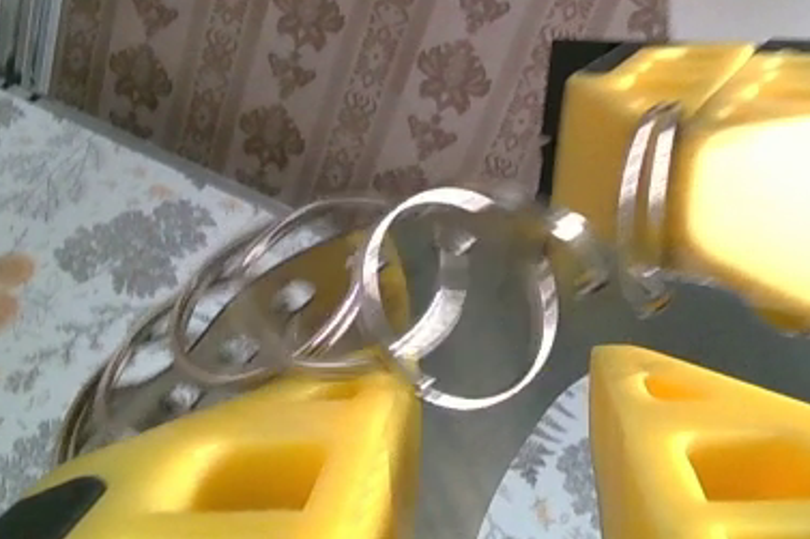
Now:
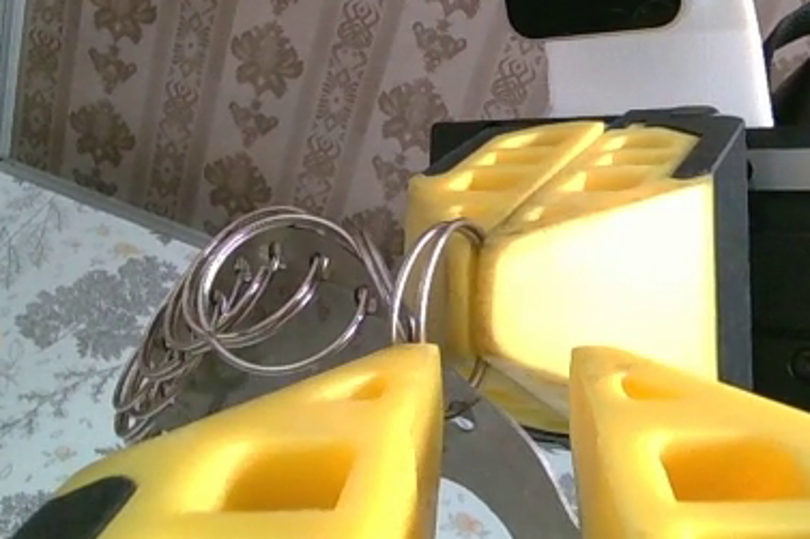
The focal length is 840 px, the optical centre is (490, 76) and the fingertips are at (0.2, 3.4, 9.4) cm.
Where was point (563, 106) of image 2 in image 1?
[686, 35]
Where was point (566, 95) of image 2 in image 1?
[689, 24]
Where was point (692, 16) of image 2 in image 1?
out of view
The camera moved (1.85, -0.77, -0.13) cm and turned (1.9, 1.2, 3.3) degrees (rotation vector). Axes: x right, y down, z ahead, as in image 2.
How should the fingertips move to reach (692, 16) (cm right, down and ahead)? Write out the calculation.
Match in image 1: out of view, so can't triangulate
Depth by eye ≈ 18.2 cm
Right of the camera = (x - centre x) * depth / focal length = (692 - 490) * 18.2 / 840 = 4.4 cm
Down from the camera = (y - centre y) * depth / focal length = (16 - 76) * 18.2 / 840 = -1.3 cm
From the fingertips = (right, down, depth) - fingertips = (4.4, -1.3, 18.2) - (0.2, 3.4, 9.4) = (4.2, -4.7, 8.8) cm
Is that point where the fingertips would close? no
